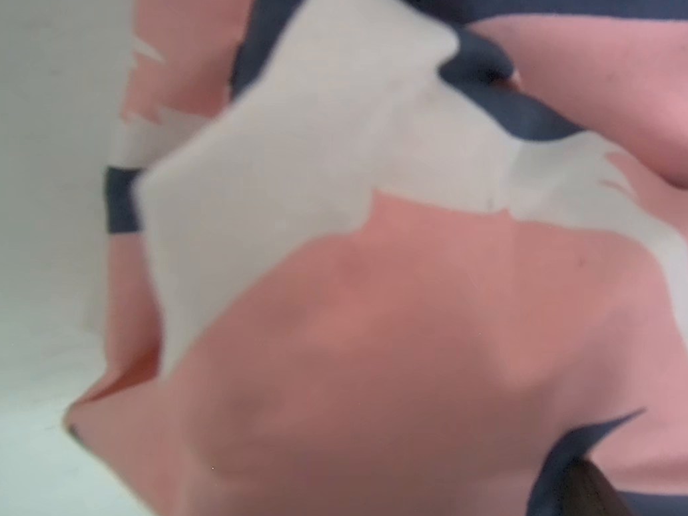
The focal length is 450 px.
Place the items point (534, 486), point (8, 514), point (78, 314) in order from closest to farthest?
point (534, 486) < point (78, 314) < point (8, 514)

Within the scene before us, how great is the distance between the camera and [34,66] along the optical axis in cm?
8.7

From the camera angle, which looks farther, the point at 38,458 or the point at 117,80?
the point at 38,458

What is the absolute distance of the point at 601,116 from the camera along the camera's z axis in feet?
0.27

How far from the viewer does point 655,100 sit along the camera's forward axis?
0.261 ft

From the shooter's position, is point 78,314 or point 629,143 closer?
point 629,143

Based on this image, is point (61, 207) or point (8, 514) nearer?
point (61, 207)

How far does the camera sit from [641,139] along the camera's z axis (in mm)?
83

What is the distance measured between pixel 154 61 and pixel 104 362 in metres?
0.06

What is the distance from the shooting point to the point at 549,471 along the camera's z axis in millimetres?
81

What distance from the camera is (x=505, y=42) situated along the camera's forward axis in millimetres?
77

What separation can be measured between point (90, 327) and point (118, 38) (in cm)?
5.7

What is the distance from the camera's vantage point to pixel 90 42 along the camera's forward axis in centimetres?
8.5

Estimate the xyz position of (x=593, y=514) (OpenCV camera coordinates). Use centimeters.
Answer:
(4.3, 4.2, 7.2)

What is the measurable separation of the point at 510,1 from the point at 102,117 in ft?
0.25

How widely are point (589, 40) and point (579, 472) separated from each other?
7.9cm

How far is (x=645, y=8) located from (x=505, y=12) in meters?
0.03

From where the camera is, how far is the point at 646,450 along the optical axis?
8.4 centimetres

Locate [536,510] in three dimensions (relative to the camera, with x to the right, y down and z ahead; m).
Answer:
(0.037, 0.046, 0.083)

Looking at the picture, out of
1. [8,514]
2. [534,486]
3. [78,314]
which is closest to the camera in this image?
[534,486]

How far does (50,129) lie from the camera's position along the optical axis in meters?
0.09

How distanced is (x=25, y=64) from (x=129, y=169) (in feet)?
0.07

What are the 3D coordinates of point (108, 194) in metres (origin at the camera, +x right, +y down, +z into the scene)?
(-0.042, -0.012, 0.096)
